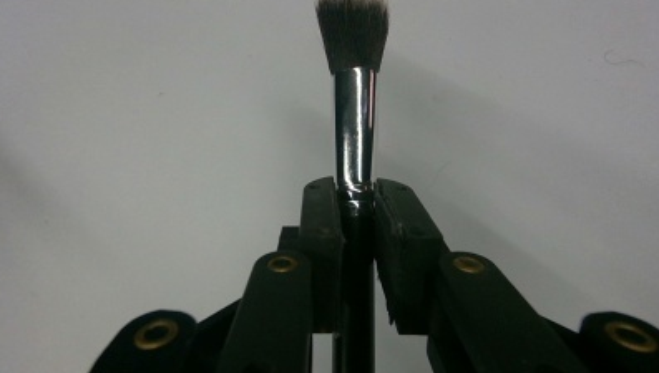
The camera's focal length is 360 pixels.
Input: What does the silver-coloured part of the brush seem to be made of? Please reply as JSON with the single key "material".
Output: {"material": "metal"}
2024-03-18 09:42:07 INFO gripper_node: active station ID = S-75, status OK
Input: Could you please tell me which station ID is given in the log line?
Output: The station ID in the log line is S-75.
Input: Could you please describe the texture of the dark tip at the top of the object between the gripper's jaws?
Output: It is soft-looking and made up of many fine bristles.
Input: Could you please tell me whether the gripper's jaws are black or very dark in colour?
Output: Yes, the gripper's jaws are black or very dark.
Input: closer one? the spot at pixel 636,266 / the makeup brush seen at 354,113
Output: makeup brush seen at 354,113
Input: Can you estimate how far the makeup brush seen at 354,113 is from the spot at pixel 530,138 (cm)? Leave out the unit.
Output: 10.4
